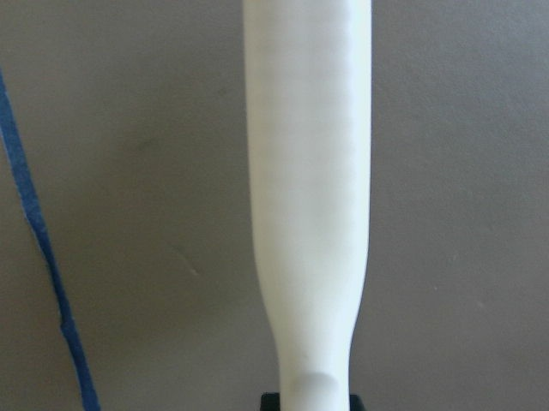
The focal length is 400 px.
How far is pixel (x=193, y=18) from where the picture was taken?
A. 41 centimeters
B. 20 centimeters
C. 86 centimeters
D. 10 centimeters

B

Need depth of pixel (x=358, y=44) from the camera.
A. 11 centimeters
B. 8 centimeters

A

What's the range from the camera to pixel (x=51, y=361)?
A. 12 centimeters
B. 78 centimeters
C. 23 centimeters
D. 42 centimeters

C

Pixel (x=316, y=20) — depth?
A. 4 centimeters
B. 11 centimeters
C. 7 centimeters

B

What is the Euclidean distance between pixel (x=358, y=44) and pixel (x=51, y=361)?
A. 110 centimeters
B. 51 centimeters
C. 24 centimeters
D. 238 centimeters

C

what depth is pixel (x=429, y=392) at
A. 5 centimeters
B. 22 centimeters
C. 47 centimeters
D. 10 centimeters

B

